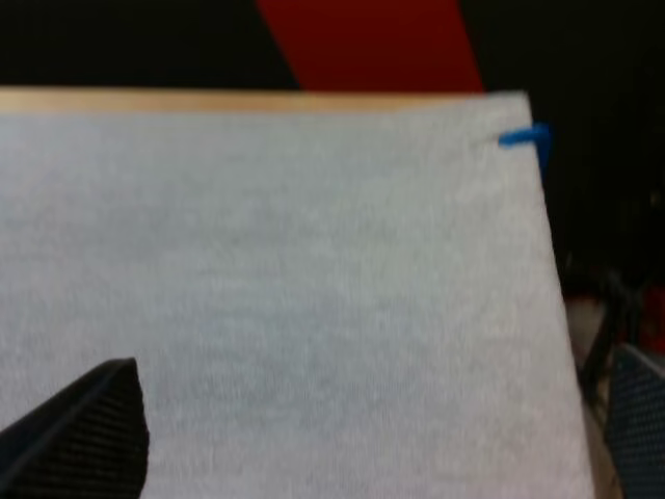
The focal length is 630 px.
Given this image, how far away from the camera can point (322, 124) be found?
2.251 feet

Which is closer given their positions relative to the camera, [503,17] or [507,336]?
[507,336]

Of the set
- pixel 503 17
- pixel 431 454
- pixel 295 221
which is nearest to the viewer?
pixel 431 454

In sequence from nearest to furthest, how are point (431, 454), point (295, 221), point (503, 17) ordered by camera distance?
1. point (431, 454)
2. point (295, 221)
3. point (503, 17)

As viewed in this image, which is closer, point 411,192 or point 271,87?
point 411,192

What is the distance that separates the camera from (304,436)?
479mm

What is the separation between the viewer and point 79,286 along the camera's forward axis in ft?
1.884

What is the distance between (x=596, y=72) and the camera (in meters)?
0.914

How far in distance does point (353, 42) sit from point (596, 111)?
38.0 cm

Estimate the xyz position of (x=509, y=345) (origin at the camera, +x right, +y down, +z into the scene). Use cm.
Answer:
(13.8, 7.0, 51.6)

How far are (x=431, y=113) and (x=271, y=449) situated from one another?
0.397 meters

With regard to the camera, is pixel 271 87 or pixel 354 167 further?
pixel 271 87

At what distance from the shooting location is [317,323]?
0.540 m

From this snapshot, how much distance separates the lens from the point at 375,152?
0.659 meters

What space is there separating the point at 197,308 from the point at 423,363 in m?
0.201

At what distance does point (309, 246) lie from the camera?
0.591 meters

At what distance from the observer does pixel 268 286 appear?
0.566 metres

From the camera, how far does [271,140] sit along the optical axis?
67.7 cm

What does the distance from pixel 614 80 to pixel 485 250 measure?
19.51 inches

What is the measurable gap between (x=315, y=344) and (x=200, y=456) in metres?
0.125

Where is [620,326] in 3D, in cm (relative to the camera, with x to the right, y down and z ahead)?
(44.5, 10.7, 101.1)

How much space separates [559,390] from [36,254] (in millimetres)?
478

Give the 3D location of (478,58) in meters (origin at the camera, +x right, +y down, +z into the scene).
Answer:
(0.207, -0.300, 0.952)
